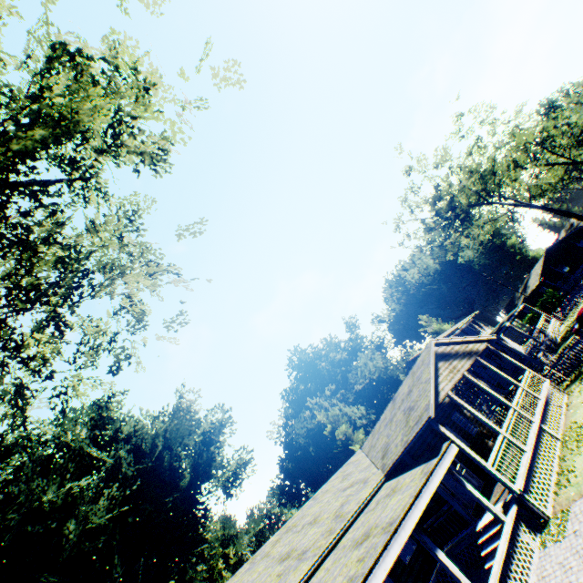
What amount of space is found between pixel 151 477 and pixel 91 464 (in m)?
6.68

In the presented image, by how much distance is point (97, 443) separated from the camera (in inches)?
1315

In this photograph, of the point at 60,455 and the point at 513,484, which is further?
the point at 60,455

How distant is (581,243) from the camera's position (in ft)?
173

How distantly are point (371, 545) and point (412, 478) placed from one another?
3.26m

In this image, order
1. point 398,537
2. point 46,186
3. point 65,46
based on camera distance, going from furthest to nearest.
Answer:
point 398,537 → point 65,46 → point 46,186

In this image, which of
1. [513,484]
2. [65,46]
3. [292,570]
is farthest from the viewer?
[513,484]

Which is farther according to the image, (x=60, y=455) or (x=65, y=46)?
(x=60, y=455)

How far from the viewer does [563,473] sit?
1091cm

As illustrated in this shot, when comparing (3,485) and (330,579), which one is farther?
(3,485)

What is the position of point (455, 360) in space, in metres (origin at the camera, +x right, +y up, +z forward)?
(9.28, -3.88, 16.45)

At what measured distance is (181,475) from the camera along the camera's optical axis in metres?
37.3

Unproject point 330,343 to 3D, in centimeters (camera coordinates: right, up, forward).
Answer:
(782, -1057, 5884)

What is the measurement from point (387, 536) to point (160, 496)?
117 feet

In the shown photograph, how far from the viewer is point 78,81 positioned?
4.49m

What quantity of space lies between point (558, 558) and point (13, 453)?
1656 inches

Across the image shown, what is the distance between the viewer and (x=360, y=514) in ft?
39.2

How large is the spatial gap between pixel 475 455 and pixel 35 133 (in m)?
15.5

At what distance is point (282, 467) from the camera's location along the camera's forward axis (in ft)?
152

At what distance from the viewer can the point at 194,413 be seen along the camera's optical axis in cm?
4341

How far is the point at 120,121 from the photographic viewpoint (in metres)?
5.86

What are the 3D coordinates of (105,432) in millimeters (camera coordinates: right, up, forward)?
(-21449, -16204, 33562)

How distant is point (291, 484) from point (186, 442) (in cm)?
2026
